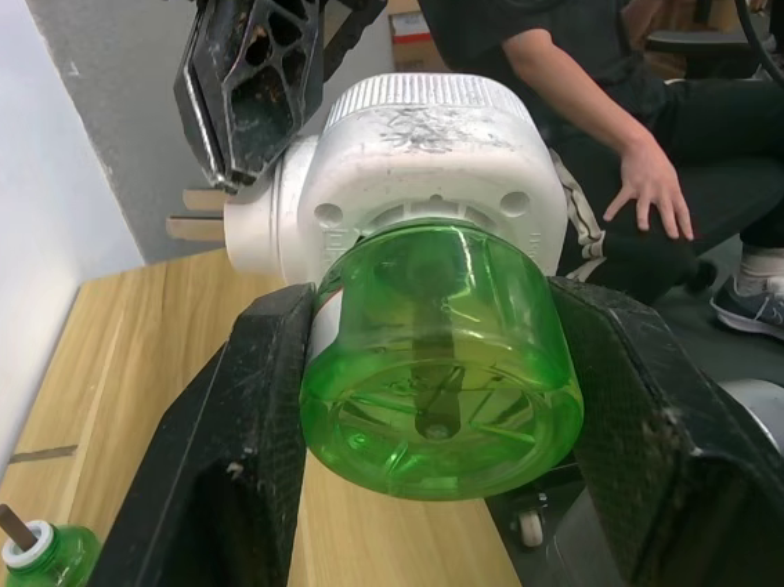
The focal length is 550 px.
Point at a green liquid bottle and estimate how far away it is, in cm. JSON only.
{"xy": [443, 394], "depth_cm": 7.4}
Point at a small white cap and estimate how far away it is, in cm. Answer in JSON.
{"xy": [15, 558], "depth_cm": 24.4}
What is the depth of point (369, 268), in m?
0.083
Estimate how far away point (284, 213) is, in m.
0.106
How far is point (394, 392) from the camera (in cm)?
7.4
